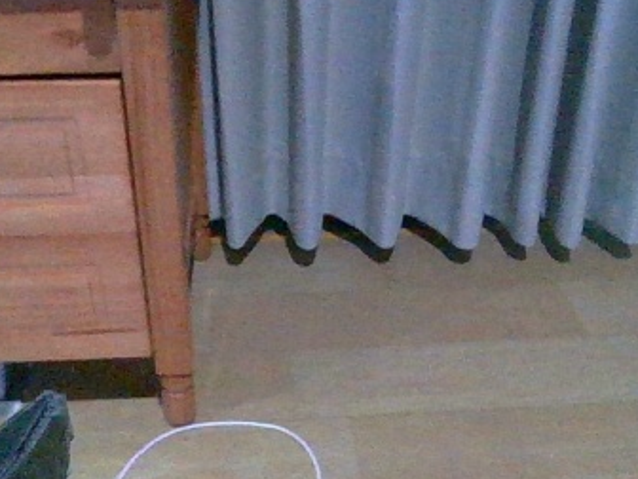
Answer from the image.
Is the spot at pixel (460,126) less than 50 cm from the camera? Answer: no
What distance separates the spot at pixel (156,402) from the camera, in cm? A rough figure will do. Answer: Depth: 92 cm.
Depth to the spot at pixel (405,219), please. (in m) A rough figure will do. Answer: Roughly 1.29 m.
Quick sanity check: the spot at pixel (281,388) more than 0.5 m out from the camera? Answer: yes
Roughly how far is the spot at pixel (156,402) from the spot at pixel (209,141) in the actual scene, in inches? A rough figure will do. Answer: Roughly 14 in in a straight line.
